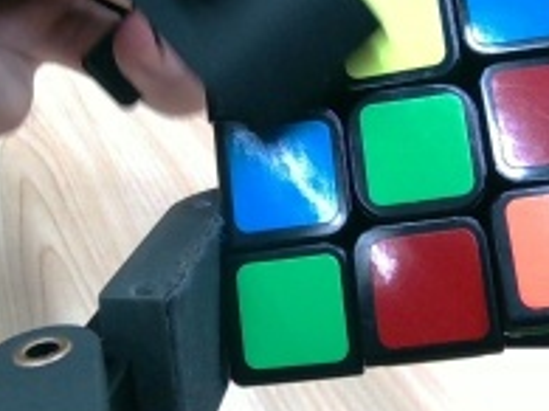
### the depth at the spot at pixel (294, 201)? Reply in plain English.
In this image, the depth of the spot at pixel (294, 201) is roughly 3.3 inches.

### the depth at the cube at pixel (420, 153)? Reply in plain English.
In this image, the depth of the cube at pixel (420, 153) is roughly 3.2 inches.

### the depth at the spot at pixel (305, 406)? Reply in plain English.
In this image, the depth of the spot at pixel (305, 406) is roughly 9.3 inches.

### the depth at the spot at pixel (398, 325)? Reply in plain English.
In this image, the depth of the spot at pixel (398, 325) is roughly 3.1 inches.

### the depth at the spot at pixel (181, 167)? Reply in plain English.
In this image, the depth of the spot at pixel (181, 167) is roughly 14.0 inches.

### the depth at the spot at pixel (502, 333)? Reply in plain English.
In this image, the depth of the spot at pixel (502, 333) is roughly 3.1 inches.

